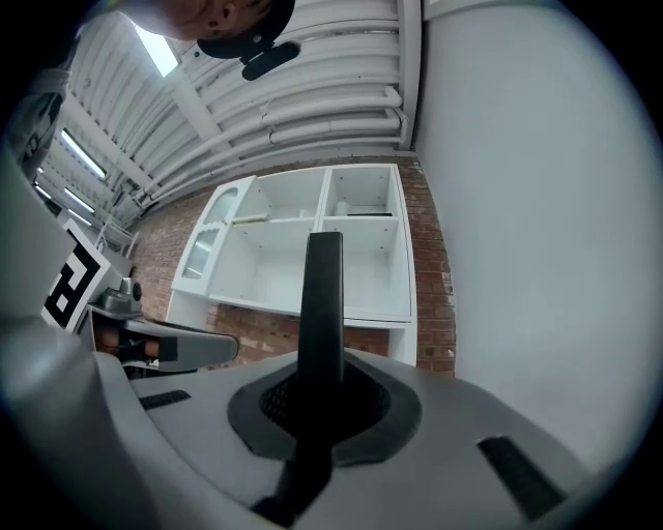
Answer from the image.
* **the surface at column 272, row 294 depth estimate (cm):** 71.9
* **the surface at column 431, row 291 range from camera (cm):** 66.5
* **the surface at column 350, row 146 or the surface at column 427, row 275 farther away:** surface at column 350, row 146
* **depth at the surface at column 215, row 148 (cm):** 112.3
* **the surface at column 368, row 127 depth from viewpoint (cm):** 88.3
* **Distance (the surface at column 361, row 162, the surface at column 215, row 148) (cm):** 143.5
